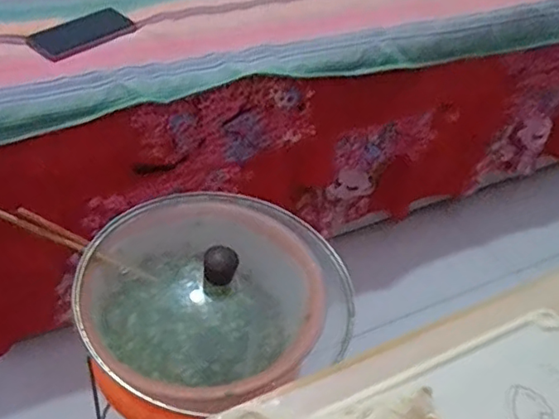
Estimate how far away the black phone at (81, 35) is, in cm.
91.5
